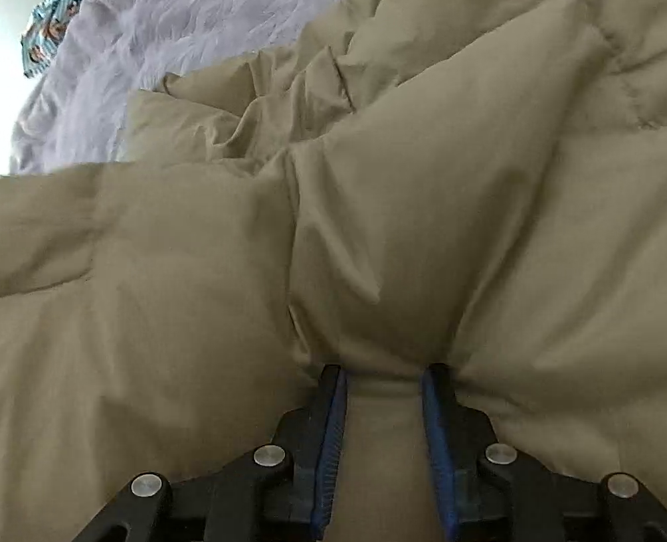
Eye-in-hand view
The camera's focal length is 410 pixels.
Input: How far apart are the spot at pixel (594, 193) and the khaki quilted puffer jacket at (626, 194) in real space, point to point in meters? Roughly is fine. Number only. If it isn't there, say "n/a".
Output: 0.01
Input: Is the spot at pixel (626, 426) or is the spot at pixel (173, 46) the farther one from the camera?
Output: spot at pixel (173, 46)
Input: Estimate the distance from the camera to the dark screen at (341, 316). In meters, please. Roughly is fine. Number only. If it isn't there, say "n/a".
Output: n/a
